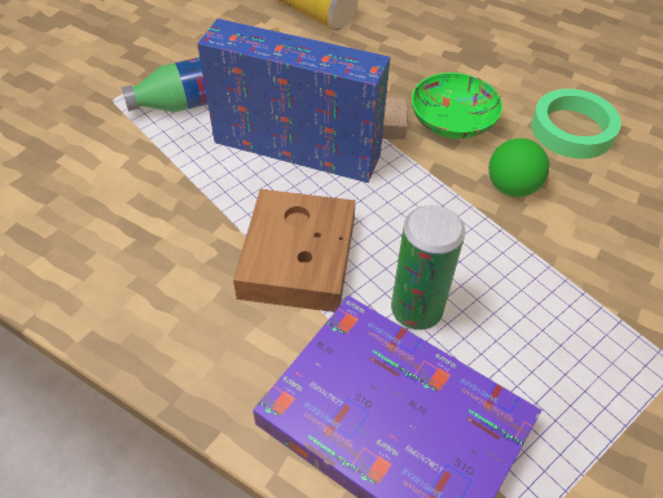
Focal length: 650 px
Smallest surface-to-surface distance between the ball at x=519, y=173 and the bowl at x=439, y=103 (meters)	0.04 m
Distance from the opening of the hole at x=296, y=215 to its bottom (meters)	0.01 m
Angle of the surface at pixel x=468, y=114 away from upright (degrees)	90°
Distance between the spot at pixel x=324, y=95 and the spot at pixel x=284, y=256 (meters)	0.18 m
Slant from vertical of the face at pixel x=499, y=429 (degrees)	90°
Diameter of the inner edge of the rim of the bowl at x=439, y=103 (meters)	0.11 m
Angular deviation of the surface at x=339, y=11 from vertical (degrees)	1°
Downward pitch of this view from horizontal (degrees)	52°
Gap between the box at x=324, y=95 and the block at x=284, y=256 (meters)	0.06 m
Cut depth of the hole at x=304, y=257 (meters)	0.02 m
